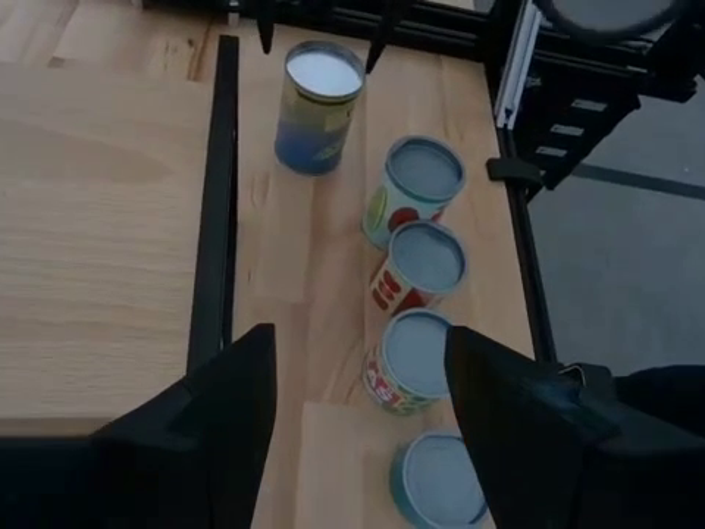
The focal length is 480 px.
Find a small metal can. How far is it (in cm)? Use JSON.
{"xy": [419, 274], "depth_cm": 36.4}
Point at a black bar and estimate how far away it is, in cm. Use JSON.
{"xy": [213, 287], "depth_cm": 18.8}
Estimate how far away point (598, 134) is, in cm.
67.0
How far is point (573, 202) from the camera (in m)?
1.726
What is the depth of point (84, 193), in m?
0.236
